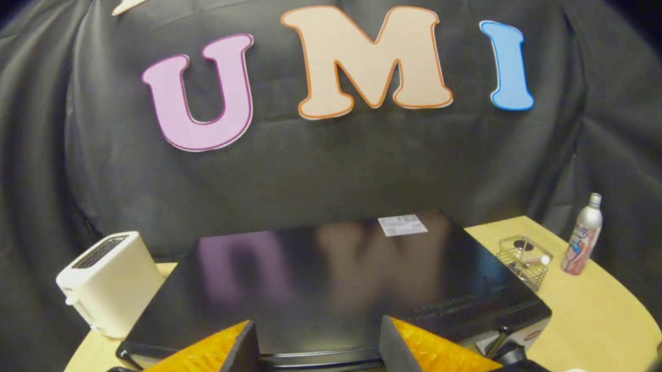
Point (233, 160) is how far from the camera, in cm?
58.9 cm

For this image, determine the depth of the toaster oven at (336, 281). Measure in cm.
20.4 cm

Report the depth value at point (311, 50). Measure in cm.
50.3 cm

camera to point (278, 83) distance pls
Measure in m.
0.533 m

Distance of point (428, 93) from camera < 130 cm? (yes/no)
yes

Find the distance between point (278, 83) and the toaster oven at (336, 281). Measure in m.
0.492 m

